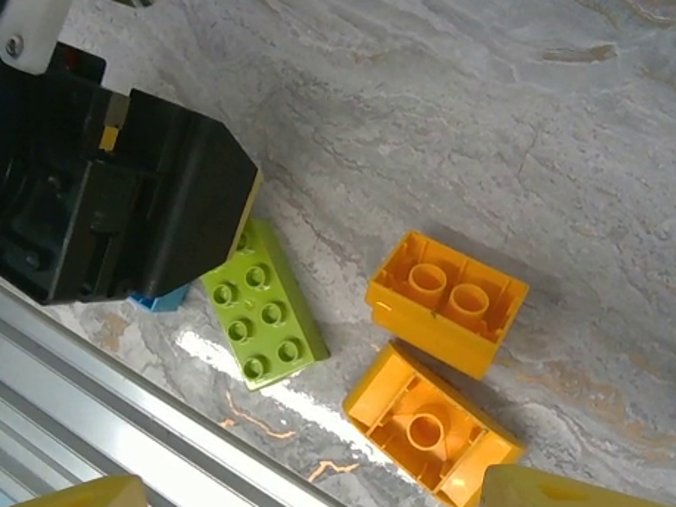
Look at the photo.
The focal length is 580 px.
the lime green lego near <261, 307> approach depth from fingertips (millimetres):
130
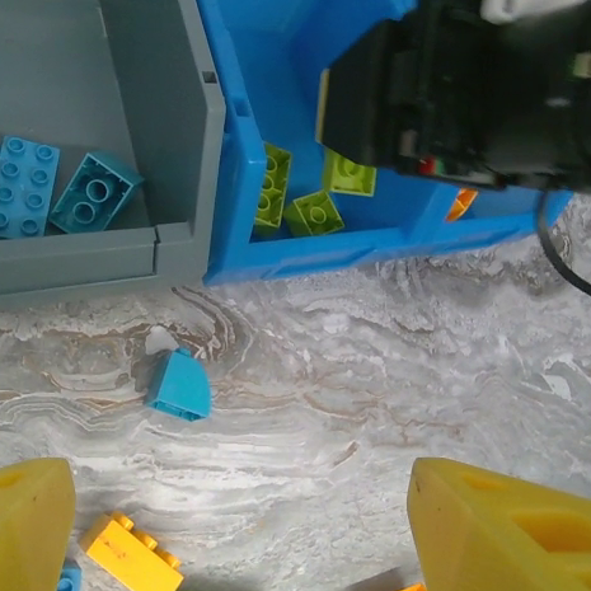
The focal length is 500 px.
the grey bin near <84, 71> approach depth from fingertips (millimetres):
308
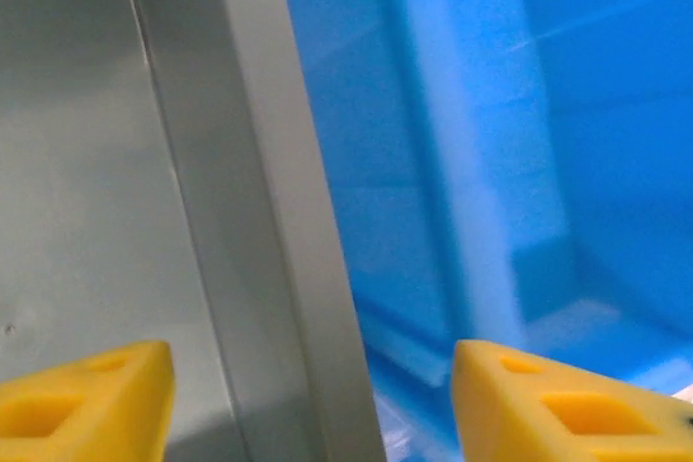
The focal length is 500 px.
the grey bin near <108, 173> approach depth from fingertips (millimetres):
85
